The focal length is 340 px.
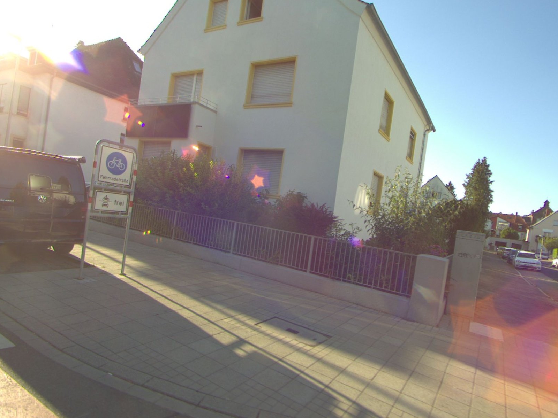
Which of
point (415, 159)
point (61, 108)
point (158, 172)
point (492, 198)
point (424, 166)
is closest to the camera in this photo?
point (158, 172)

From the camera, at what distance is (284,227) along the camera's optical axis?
7757 mm

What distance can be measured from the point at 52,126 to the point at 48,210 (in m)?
17.9

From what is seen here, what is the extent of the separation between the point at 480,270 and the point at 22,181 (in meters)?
8.51

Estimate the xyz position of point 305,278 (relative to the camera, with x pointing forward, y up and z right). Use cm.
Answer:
(697, -137, 55)

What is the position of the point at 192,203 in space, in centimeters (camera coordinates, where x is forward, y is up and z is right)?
(901, 12, -225)

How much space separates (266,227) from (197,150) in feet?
17.8

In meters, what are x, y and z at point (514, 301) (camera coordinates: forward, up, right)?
(10.21, -2.71, 7.20)

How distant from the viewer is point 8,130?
20.2m

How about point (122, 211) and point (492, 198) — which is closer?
point (122, 211)

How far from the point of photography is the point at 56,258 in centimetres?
716

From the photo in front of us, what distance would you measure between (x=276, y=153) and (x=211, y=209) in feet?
11.8

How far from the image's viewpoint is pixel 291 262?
7.67 metres

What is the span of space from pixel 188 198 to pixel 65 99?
17.1 metres

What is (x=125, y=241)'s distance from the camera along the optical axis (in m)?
10.2

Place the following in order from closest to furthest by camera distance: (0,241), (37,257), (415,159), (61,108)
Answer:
(0,241), (37,257), (415,159), (61,108)

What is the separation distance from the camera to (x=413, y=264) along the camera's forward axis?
6.24m

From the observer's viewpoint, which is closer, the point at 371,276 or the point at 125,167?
the point at 125,167

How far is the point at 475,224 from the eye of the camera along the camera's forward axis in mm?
15782

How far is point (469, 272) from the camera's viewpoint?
6660 millimetres

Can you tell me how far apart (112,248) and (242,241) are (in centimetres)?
342

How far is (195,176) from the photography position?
31.7 ft
